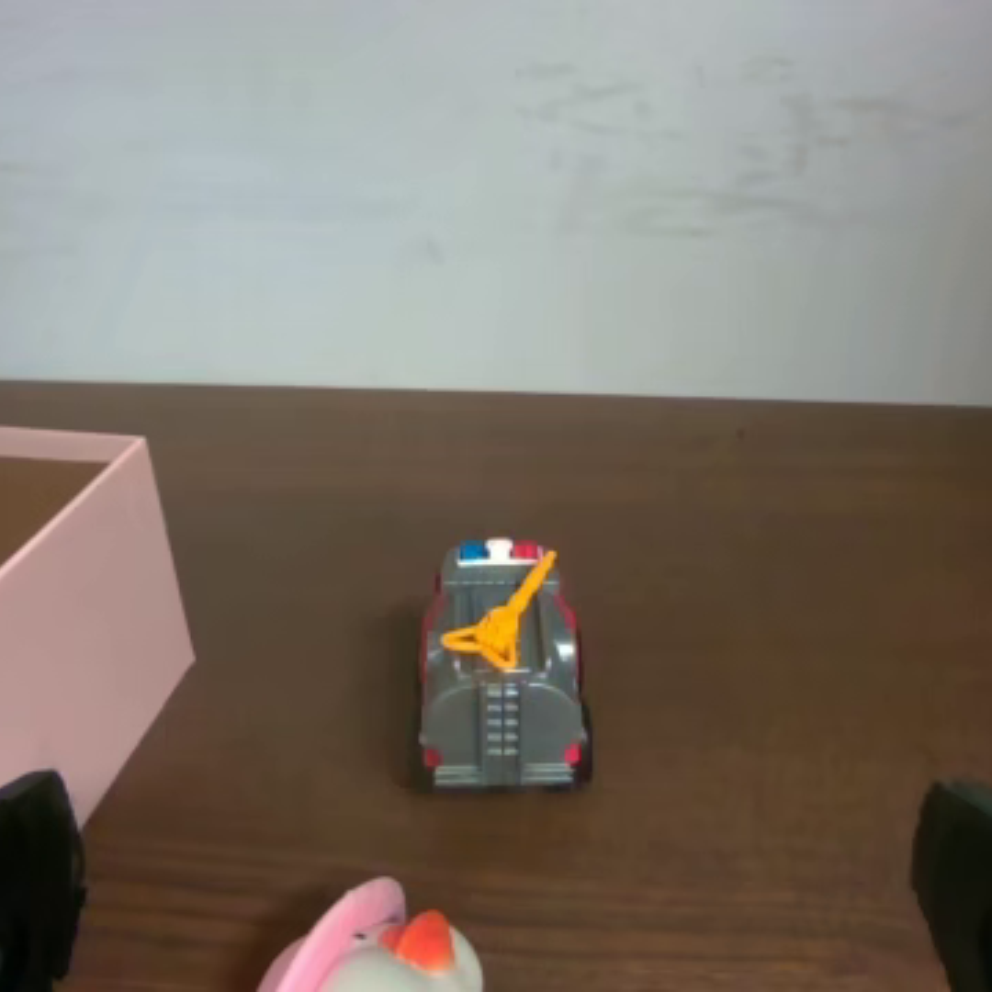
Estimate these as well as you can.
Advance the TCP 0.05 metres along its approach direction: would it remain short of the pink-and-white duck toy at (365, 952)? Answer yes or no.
Yes
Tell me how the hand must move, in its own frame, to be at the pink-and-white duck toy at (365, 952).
Left: 3.6 centimetres, down: 12.5 centimetres and forward: 8.2 centimetres
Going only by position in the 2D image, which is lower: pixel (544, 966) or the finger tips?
Pixel (544, 966)
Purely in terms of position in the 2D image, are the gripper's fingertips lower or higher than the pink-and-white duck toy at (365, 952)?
Higher
